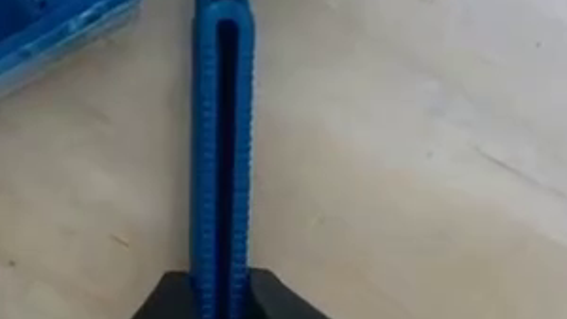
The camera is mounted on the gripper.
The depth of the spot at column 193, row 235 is 9.6cm.
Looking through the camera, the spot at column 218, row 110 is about 9.4cm away.
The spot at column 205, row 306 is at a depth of 9.4cm.
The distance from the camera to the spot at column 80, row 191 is 9.8cm.
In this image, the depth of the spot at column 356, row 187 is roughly 10.3cm.
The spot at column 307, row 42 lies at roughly 10.2cm from the camera.
